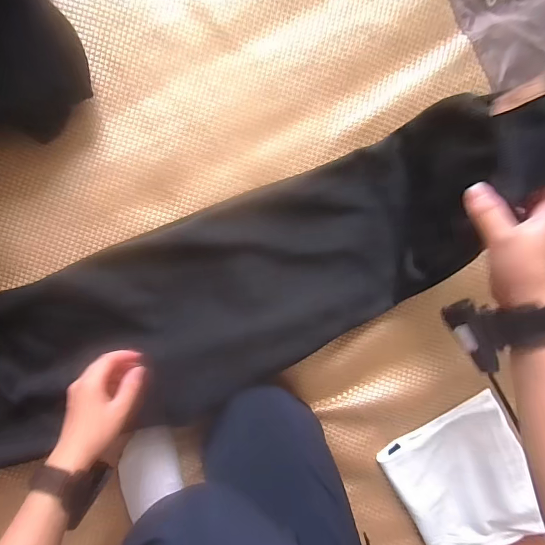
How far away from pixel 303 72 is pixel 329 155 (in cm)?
11.0

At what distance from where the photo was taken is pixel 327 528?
396 millimetres

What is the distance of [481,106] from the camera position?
354mm

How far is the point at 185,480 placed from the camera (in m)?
0.524

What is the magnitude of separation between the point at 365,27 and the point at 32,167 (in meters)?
0.466

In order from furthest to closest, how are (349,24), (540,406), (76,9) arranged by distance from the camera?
(349,24)
(76,9)
(540,406)

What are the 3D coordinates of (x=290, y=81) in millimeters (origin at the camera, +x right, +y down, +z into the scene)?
(19, -246, 512)

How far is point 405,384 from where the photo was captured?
1.763 feet

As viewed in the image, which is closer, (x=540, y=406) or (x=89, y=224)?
(x=540, y=406)

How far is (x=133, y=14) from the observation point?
0.475 meters

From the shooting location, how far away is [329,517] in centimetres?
40.5

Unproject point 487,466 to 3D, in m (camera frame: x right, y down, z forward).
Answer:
(0.293, 0.271, 0.548)

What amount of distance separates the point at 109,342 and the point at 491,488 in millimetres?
560

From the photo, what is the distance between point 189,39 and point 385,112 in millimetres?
269

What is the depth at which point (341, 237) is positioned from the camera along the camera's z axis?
52.6 cm

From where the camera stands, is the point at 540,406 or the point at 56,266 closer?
the point at 540,406

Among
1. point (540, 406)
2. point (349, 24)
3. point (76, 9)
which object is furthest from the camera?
point (349, 24)

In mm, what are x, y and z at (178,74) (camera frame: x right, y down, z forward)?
(-124, -252, 490)

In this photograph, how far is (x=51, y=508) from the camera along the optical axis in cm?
31.8

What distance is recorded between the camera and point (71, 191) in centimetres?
46.6

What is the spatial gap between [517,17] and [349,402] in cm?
56.1

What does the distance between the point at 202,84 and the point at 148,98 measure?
2.83 inches
